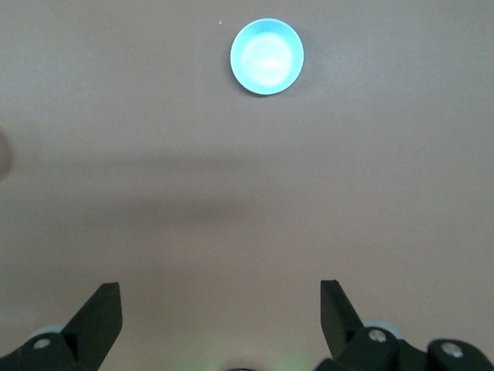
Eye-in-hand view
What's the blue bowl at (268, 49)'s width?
About 12.3 cm, judging by the image.

